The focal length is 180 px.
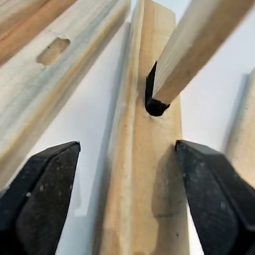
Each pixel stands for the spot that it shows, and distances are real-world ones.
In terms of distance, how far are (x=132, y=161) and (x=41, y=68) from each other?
8.9cm

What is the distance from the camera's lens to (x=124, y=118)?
0.102 metres

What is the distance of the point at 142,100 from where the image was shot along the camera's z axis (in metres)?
0.109

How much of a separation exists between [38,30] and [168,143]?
0.473 feet

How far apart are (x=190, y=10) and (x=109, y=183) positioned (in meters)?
0.081

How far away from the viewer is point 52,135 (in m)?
0.124

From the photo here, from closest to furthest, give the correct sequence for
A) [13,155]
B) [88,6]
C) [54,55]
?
[13,155], [54,55], [88,6]

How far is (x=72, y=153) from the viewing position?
9.0 centimetres

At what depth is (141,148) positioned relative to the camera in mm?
96

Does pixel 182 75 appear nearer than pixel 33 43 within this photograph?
Yes

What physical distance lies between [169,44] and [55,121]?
3.46 inches

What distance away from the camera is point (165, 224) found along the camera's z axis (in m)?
0.082

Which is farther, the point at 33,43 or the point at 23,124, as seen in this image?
the point at 33,43

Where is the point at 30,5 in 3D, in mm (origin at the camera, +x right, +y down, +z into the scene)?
(-76, -96, 152)

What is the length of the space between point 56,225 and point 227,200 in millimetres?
64

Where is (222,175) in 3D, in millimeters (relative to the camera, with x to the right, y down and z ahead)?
(33, 17, 63)

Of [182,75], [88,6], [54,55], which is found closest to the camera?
[182,75]

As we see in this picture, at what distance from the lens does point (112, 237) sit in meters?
0.075

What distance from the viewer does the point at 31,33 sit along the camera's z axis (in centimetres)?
15.5

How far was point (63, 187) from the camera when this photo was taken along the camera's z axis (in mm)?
80

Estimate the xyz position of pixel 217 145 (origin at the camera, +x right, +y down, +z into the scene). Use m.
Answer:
(0.062, 0.012, 0.125)

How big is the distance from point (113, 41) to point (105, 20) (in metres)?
0.022
